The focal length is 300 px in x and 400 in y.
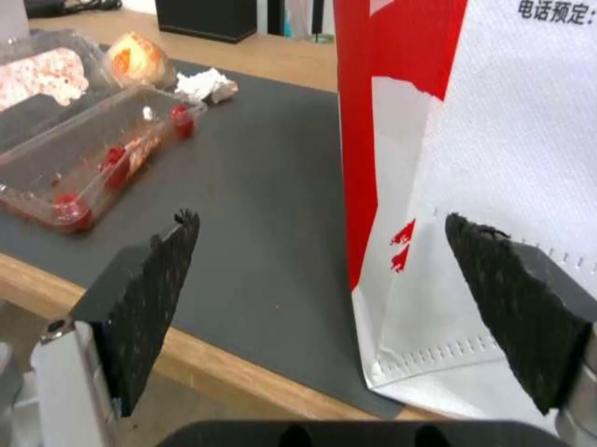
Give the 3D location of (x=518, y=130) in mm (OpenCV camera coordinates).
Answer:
(83, -27, 114)

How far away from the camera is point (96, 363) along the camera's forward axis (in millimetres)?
71

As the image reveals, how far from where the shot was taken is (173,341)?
20.1cm

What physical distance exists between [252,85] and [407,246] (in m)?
0.424

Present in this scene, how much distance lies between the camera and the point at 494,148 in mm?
119

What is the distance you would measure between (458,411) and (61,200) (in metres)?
0.312

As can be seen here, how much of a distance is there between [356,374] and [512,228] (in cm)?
11.0

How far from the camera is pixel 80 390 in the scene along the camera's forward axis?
61mm

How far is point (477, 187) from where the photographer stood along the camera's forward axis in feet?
0.413

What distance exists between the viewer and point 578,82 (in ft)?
0.341

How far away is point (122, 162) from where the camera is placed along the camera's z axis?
0.942ft

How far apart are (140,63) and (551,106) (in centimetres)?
48.2

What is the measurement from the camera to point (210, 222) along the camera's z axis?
28.2 centimetres

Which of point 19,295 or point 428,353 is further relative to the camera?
point 19,295

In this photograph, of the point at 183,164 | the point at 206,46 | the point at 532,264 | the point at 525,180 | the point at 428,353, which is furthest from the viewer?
the point at 206,46

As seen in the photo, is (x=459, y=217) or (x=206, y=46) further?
(x=206, y=46)

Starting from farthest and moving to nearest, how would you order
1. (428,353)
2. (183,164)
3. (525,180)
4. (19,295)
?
(183,164) > (19,295) > (428,353) > (525,180)

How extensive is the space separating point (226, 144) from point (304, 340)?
0.235m

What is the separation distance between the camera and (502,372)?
0.148 meters

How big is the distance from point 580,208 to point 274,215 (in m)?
0.224

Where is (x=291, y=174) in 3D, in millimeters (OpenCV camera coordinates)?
(-8, -42, 346)

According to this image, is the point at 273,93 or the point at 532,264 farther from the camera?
the point at 273,93

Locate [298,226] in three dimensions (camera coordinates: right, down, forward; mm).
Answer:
(-1, 2, 289)
